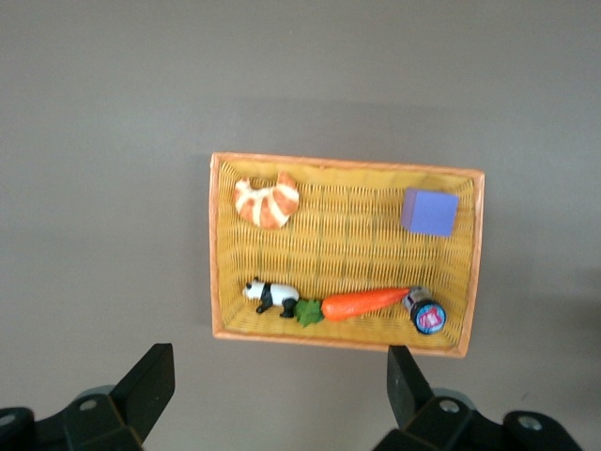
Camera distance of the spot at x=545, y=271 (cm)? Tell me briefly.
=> The spot at x=545, y=271 appears at a camera distance of 59.6 centimetres.
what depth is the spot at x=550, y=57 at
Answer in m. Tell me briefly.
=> The camera sees the spot at x=550, y=57 at a depth of 0.549 metres.
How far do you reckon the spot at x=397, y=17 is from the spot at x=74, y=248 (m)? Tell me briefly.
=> The spot at x=74, y=248 lies at a distance from the spot at x=397, y=17 of about 0.648 metres.
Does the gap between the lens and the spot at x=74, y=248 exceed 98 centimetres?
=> No.
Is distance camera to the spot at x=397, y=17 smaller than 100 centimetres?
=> Yes.
